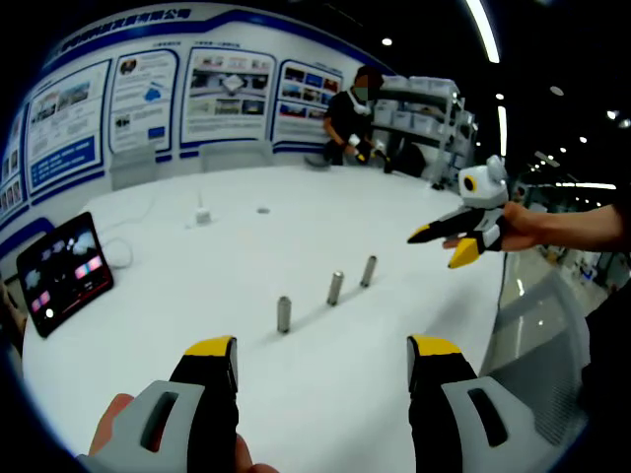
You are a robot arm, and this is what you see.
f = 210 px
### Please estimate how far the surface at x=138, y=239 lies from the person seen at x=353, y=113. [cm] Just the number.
159

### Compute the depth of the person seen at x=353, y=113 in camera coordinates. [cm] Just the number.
139

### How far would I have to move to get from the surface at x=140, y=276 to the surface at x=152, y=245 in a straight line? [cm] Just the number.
10

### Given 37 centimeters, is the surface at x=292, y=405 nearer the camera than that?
yes

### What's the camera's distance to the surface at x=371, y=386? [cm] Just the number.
19

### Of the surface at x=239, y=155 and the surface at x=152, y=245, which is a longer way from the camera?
surface at x=239, y=155

